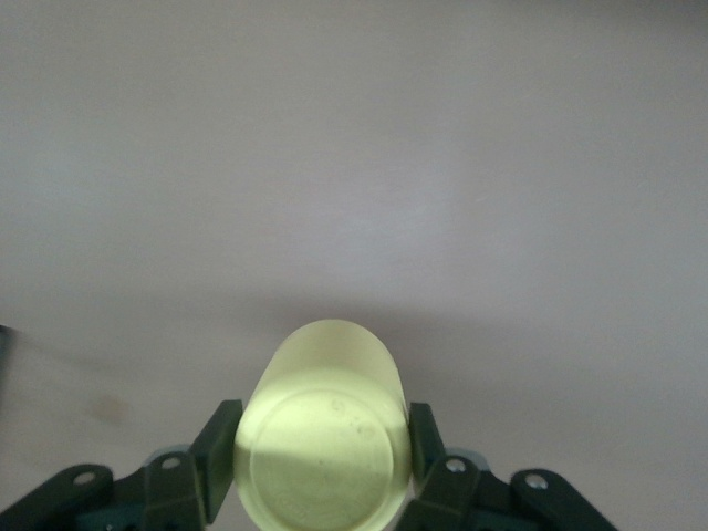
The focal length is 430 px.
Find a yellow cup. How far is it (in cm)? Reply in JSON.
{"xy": [323, 445], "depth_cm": 13.8}
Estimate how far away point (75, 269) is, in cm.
37.9
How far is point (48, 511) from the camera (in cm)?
9.2
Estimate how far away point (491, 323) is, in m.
0.357
